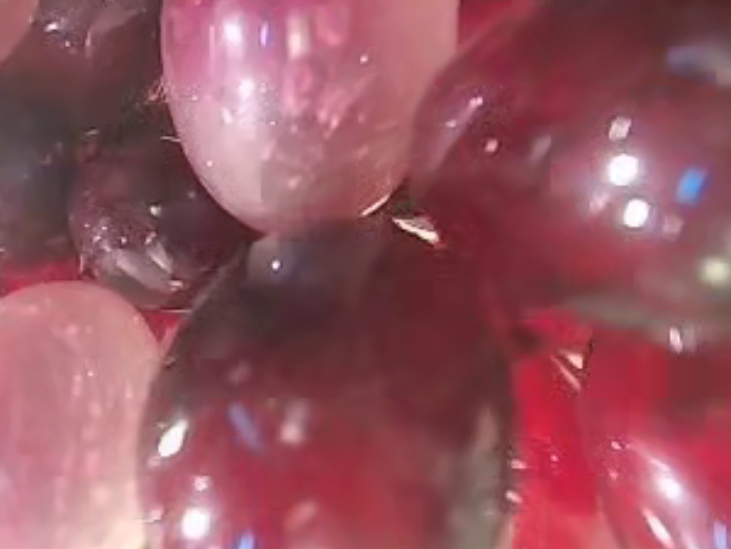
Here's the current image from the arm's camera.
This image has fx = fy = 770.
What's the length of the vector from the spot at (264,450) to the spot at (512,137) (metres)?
0.053
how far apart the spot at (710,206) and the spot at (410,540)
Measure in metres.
0.053
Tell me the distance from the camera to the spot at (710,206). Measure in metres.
0.100
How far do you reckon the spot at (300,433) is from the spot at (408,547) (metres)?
0.019
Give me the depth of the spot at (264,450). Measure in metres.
0.101
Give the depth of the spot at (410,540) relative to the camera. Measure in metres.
0.101
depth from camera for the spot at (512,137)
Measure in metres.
0.109
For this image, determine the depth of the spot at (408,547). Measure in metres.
0.101
